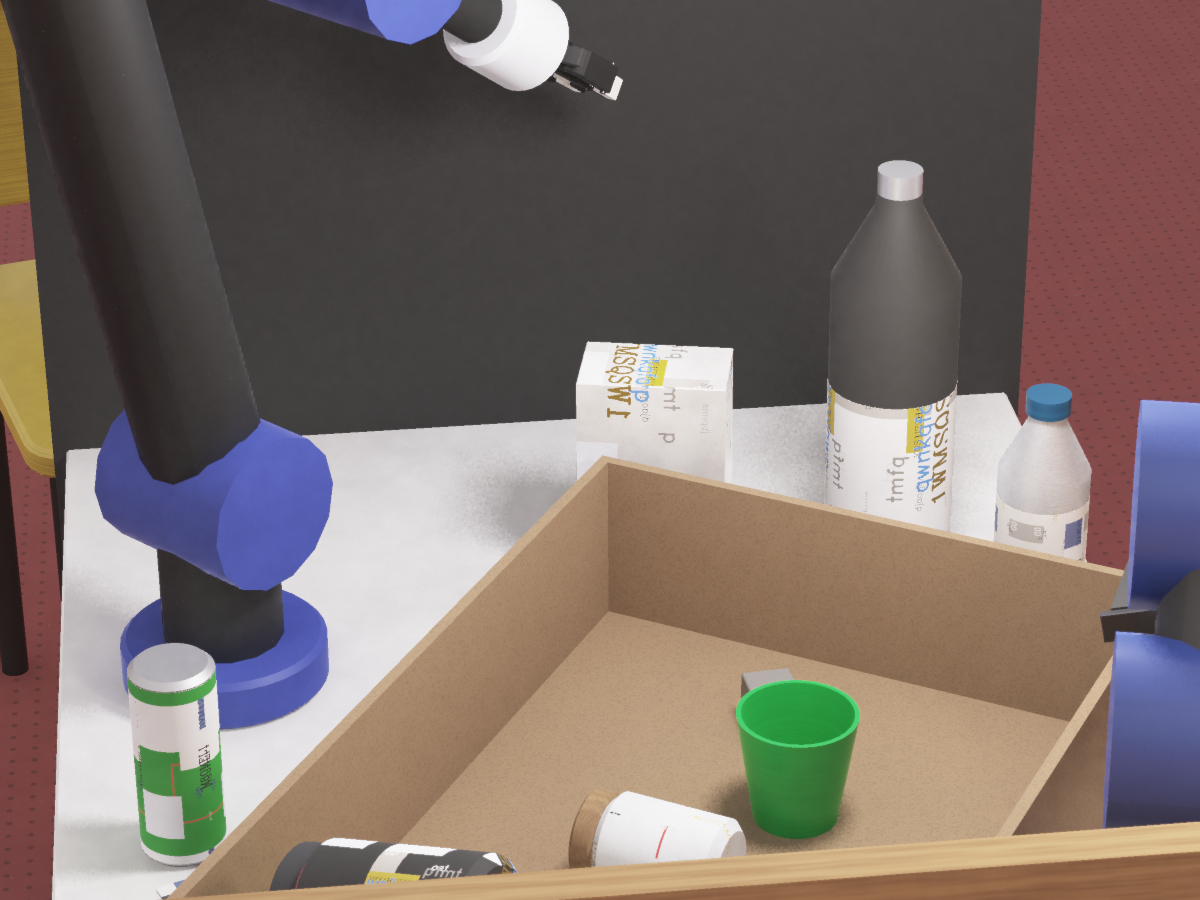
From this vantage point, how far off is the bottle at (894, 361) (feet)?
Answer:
7.6 feet.
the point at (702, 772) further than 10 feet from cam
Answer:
No.
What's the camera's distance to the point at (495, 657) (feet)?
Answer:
7.3 feet.
